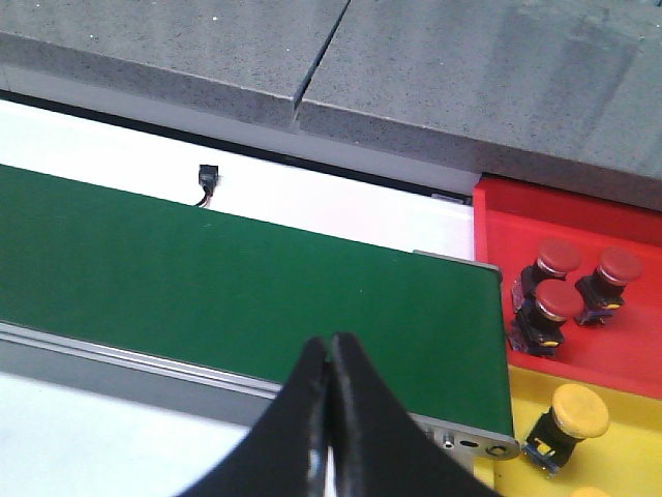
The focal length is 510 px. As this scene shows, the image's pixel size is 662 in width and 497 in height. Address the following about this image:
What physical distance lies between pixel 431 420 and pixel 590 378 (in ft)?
0.551

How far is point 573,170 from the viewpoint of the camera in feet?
1.777

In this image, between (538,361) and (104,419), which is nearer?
(104,419)

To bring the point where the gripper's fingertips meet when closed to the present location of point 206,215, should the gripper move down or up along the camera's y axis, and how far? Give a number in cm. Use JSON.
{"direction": "up", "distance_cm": 5.0}

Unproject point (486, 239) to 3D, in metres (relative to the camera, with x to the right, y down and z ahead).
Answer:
(0.163, 0.003, 0.526)

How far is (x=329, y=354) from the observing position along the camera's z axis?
0.102 metres

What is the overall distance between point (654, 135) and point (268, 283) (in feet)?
1.610

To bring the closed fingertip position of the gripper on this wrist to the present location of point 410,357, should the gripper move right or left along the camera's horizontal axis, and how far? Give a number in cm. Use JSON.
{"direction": "right", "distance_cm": 5.6}

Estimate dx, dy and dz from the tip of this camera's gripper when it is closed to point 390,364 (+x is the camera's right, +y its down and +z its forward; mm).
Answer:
(41, 59, 243)

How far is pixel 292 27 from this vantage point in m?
0.673

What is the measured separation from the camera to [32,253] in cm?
38.8

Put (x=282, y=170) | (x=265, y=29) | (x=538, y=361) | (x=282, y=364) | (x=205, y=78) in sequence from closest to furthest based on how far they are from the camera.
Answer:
(x=282, y=364) → (x=538, y=361) → (x=205, y=78) → (x=282, y=170) → (x=265, y=29)

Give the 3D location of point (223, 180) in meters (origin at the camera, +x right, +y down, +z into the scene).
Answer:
(-0.119, -0.064, 0.584)

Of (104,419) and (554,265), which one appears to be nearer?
(104,419)

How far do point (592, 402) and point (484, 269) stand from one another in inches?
5.12

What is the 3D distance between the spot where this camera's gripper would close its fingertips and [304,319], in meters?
0.263

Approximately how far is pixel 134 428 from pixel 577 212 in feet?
1.648

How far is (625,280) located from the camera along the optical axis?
44.8 centimetres

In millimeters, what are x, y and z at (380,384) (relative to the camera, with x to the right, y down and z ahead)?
(9, 26, 90)

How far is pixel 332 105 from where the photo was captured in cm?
55.0

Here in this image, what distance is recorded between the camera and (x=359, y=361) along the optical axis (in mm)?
98

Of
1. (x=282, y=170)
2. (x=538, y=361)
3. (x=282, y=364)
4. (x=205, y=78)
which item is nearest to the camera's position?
(x=282, y=364)

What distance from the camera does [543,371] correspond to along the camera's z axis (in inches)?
16.45

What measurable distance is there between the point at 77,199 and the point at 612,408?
18.82 inches

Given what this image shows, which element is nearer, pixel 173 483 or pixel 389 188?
pixel 173 483

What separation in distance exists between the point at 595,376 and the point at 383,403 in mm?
406

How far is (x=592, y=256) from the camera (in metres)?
0.570
